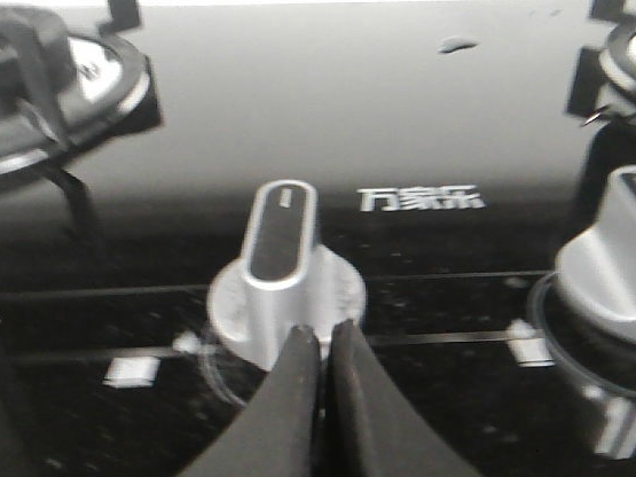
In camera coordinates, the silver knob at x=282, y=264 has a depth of 135 millimeters.
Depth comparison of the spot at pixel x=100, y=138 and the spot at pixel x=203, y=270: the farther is the spot at pixel x=100, y=138.
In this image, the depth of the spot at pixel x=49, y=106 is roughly 255 millimeters.
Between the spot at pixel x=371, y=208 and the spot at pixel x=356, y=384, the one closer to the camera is the spot at pixel x=356, y=384.
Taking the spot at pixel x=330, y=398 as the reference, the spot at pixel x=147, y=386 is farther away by 63 millimeters.
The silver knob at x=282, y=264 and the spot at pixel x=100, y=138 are 190 millimeters apart.
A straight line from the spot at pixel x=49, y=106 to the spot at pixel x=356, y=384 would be 224 millimeters long.
